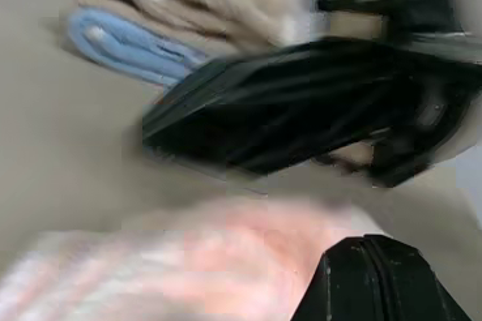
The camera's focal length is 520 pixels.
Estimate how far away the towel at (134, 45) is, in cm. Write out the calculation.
Real span ≈ 3.5 cm
Opposite edges: (124, 72), (142, 27)
Apparent span = √((142 − 124)² + (72 − 27)²) = 48 px
Depth = focal length × real span / apparent span = 520 × 3.5 / 48 = 37.9 cm
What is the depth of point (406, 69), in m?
0.159
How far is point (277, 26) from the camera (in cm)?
37.9
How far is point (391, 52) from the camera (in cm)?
15.7
